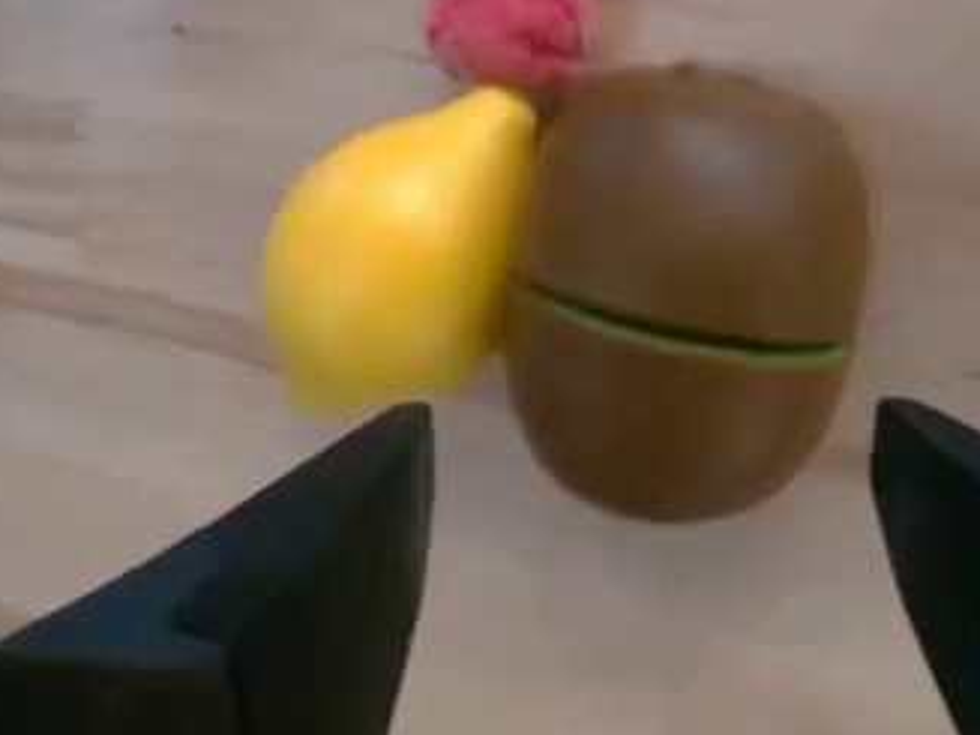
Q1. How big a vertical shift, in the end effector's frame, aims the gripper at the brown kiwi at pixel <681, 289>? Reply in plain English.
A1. The vertical component of the brown kiwi at pixel <681, 289>'s offset from the gripper axis, in the wrist image, is 1.1 centimeters up.

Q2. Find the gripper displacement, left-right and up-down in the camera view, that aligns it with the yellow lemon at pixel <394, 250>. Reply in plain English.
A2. Aiming the tool tip at the yellow lemon at pixel <394, 250> without moving forward requires 3.7 centimeters to the left and 0.8 centimeters up.

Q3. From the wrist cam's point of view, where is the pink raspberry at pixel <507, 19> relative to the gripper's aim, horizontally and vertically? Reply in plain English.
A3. Pointing the fingers straight at the pink raspberry at pixel <507, 19> calls for a shift of 2.0 centimeters to the left and 4.0 centimeters up.

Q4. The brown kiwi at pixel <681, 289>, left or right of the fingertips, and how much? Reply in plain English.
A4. The left/right gap between the gripper fingers and the brown kiwi at pixel <681, 289> measures 0.4 centimeters to the right.

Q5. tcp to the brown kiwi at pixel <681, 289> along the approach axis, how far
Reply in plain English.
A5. Along the gripper's pointing direction, the brown kiwi at pixel <681, 289> lies ahead of the fingertips by 2.0 centimeters.

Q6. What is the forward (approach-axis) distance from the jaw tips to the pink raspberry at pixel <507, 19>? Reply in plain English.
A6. Counting only the direction the gripper points, the pink raspberry at pixel <507, 19> is ahead of the jaw tips by 5.8 centimeters.

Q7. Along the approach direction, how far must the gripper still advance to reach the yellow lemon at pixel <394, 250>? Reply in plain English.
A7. The approach-axis offset between the TCP and the yellow lemon at pixel <394, 250> is 4.4 centimeters.

